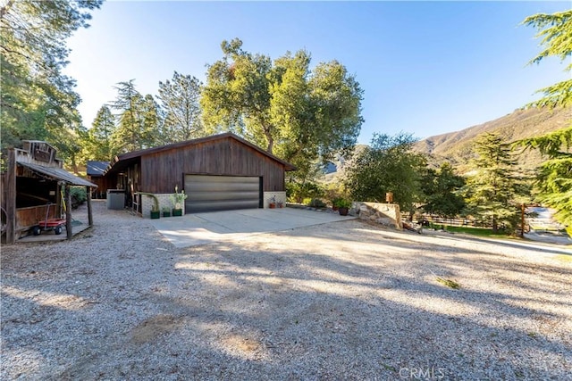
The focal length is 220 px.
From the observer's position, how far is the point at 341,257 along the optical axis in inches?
181

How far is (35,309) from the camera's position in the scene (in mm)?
2557

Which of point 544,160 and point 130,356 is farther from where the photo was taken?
point 544,160

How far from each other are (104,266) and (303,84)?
47.0 feet

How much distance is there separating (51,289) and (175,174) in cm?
737

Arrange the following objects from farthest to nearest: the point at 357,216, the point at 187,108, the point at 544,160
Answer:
the point at 187,108 → the point at 357,216 → the point at 544,160

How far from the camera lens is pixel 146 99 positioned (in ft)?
88.0

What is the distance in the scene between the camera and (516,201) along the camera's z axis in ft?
41.4

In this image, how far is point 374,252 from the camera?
502 centimetres

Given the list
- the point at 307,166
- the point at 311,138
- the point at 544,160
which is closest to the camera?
the point at 544,160

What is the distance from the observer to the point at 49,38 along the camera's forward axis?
34.2 feet

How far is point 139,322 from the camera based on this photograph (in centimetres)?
233

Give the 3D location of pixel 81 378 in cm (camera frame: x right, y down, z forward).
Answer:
(-154, 143, 163)

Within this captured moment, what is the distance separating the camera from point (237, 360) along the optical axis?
1.82m

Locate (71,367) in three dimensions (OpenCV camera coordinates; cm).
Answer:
(-173, 143, 174)

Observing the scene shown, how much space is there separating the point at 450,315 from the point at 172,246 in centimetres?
526

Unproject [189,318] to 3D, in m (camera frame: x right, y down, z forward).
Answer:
(-1.08, 1.43, 2.41)

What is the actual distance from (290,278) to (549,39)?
25.4ft

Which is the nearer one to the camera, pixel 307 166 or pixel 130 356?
pixel 130 356

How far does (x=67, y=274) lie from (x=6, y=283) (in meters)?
0.66

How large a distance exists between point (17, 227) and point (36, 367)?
5.62 metres

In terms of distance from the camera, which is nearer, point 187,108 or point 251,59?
point 251,59

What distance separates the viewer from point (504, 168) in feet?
45.8
